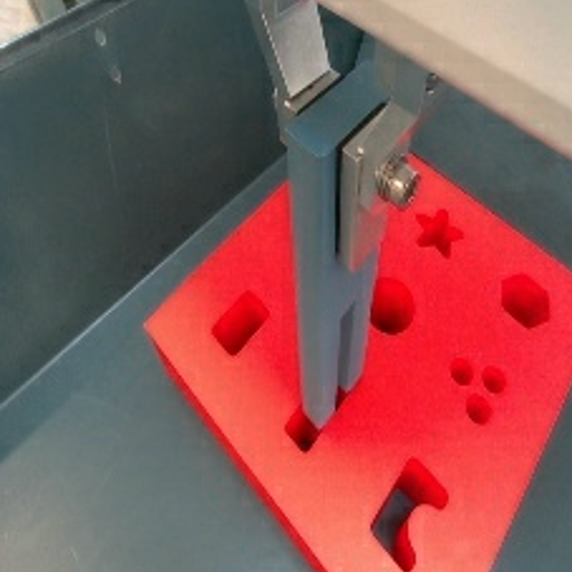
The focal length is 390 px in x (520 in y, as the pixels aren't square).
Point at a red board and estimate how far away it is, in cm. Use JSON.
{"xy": [480, 338], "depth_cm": 25.9}
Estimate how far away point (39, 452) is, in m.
0.276
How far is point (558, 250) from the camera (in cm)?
33.9
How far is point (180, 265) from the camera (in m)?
0.346
